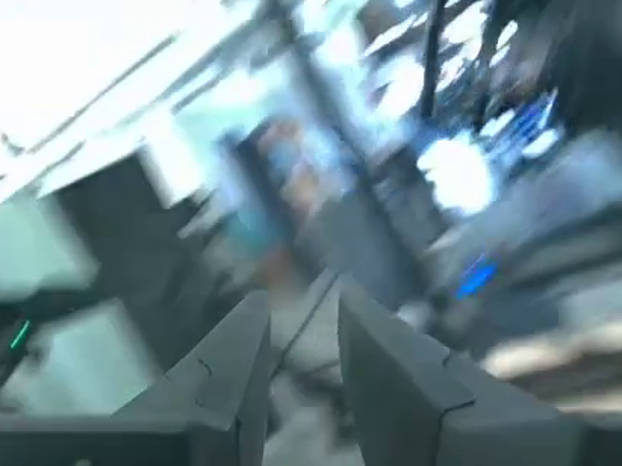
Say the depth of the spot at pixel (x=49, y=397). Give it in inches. 68.7
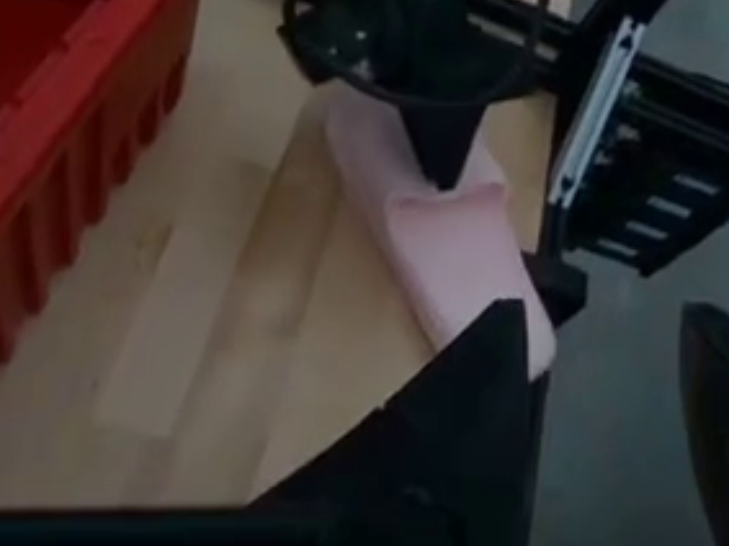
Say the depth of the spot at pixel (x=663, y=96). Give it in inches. 28.1
